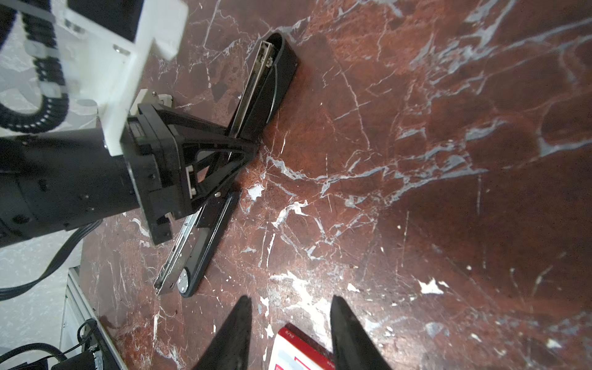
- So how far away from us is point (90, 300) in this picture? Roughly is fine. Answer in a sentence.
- The depth is 0.48 m.
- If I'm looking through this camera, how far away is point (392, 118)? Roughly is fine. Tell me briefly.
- 0.15 m or so.
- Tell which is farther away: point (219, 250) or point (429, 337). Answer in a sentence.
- That would be point (219, 250).
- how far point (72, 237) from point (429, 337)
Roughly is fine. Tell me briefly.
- 0.27 m
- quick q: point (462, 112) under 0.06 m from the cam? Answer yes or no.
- No.
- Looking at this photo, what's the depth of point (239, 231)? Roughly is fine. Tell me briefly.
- About 0.22 m.
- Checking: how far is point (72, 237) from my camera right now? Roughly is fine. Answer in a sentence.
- The depth is 0.16 m.
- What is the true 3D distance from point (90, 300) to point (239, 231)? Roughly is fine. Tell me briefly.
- Just about 0.52 m.
